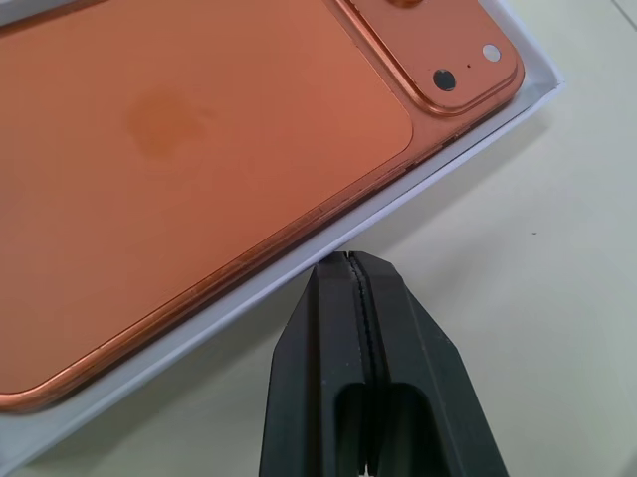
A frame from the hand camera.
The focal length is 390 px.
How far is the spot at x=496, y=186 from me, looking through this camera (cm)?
12.8 centimetres
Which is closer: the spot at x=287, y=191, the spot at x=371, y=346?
the spot at x=371, y=346
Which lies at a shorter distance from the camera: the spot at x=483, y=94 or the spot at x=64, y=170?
the spot at x=64, y=170
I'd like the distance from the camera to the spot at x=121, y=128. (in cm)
9.1 centimetres
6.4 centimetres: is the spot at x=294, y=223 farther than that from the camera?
yes
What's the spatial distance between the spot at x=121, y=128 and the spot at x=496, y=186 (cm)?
11.1 centimetres
